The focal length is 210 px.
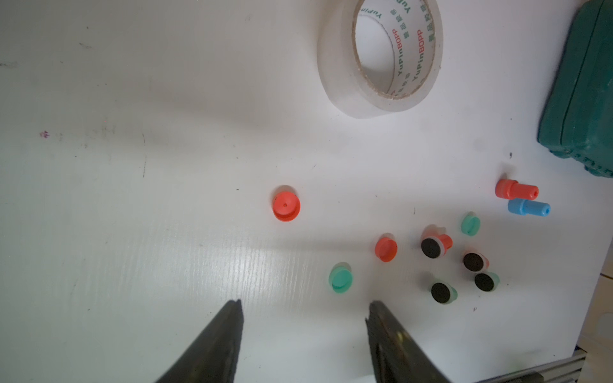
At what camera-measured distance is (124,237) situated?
0.543 feet

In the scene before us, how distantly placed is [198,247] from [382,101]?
19.1 centimetres

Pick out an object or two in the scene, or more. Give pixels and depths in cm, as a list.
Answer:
- loose small red plastic cap [286,205]: 20.2 cm

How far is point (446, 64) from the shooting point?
24.1 centimetres

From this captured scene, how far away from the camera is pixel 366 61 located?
0.208 metres

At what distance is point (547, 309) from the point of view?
415mm

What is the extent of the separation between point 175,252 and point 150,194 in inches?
1.92

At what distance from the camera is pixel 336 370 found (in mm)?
259

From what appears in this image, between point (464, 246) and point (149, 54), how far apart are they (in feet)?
1.322

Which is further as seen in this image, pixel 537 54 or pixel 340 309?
pixel 537 54

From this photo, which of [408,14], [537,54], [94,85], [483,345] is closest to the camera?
[94,85]

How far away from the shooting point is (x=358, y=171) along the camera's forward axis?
22.5 cm

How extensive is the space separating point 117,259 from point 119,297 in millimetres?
30

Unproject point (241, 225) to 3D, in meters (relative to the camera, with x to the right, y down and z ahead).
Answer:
(-0.058, 0.029, 0.194)

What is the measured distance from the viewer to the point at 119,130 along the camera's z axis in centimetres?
15.4

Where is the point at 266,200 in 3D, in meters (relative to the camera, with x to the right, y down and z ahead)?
(-0.036, 0.008, 0.197)

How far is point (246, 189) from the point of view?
190mm

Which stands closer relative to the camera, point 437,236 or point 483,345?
point 437,236
